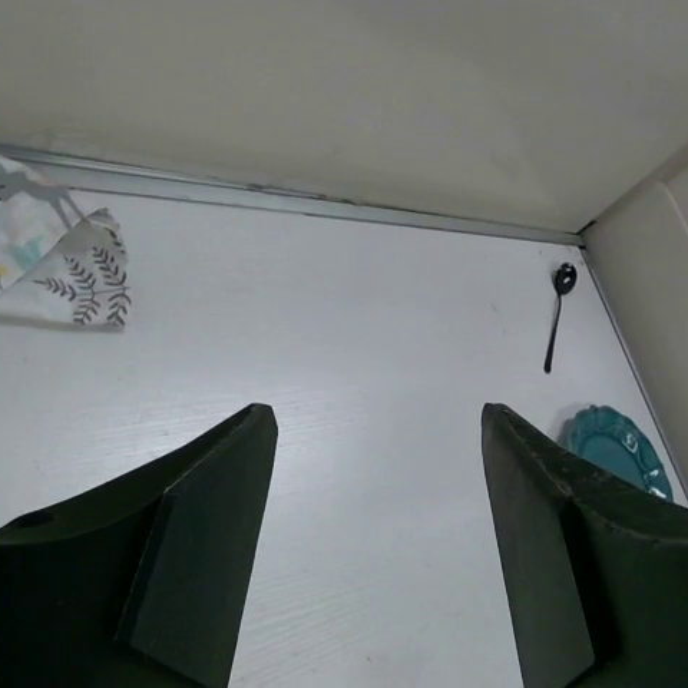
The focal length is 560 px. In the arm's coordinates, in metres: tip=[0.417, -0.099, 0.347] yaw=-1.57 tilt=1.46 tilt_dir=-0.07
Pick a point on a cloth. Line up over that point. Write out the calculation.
Cloth: at (22, 251)
Where the gripper would land: (134, 584)
Offset right in the picture ≈ -0.137 m
Offset up in the picture ≈ 0.229 m
Picture right, in the arm's axes = (cos(yaw), sin(yaw)) = (cos(-1.57), sin(-1.57)) = (0.001, -1.000)
Picture up, in the arm's axes = (-sin(yaw), cos(yaw)) = (1.000, 0.001)
Move = offset right × picture right + offset up × picture up = -0.137 × (0.001, -1.000) + 0.229 × (1.000, 0.001) = (0.229, 0.137) m
New position = tip + move = (0.417, -0.099) + (0.229, 0.137) = (0.646, 0.038) m
Distance to move = √(0.229² + 0.137²) = 0.267 m
Lined up before moving (within 0.02 m)? 0.267 ≥ 0.02, so no
